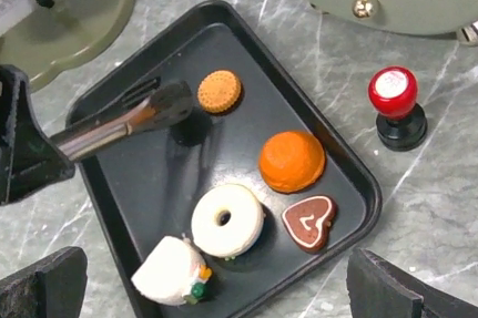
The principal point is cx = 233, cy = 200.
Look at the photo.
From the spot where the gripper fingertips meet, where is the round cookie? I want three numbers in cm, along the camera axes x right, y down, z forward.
(-0.9, -13.2, 35.7)
